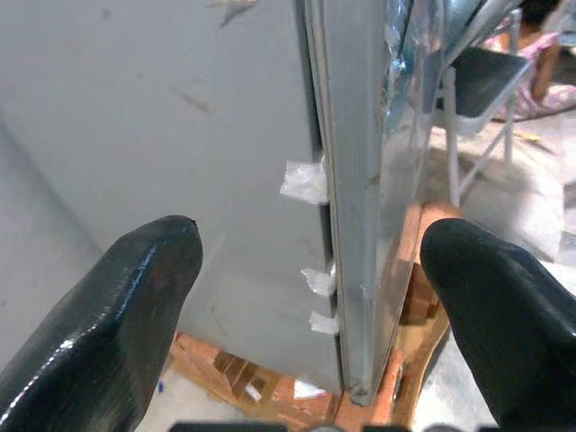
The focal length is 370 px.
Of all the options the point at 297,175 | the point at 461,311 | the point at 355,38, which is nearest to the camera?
the point at 461,311

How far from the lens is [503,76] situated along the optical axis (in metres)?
0.905

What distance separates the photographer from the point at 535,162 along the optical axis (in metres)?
1.268

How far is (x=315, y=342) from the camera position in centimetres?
46.6

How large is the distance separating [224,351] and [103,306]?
2.249 ft

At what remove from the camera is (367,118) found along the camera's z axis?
0.687 feet

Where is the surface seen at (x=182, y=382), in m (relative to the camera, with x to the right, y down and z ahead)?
(-0.257, 0.400, 0.876)

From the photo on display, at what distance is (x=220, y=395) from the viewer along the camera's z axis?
31.86 inches

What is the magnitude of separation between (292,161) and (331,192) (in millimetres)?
36

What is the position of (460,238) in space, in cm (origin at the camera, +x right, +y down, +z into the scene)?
(4.2, 0.6, 9.0)

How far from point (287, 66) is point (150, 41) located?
0.102 metres

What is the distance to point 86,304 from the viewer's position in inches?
2.39

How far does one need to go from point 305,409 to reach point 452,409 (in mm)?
343

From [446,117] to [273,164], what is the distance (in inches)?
26.20

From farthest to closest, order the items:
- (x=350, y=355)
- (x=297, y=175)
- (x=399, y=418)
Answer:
(x=399, y=418) > (x=350, y=355) > (x=297, y=175)

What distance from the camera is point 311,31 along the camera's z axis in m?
0.185

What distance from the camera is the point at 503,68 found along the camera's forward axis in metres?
0.928

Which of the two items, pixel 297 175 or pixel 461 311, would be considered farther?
pixel 297 175

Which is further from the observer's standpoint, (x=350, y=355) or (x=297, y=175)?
(x=350, y=355)

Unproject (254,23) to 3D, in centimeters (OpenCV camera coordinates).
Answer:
(-1.9, -10.2, 19.4)

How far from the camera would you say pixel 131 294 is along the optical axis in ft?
0.208

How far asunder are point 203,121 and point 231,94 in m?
0.042

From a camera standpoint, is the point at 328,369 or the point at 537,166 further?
the point at 537,166
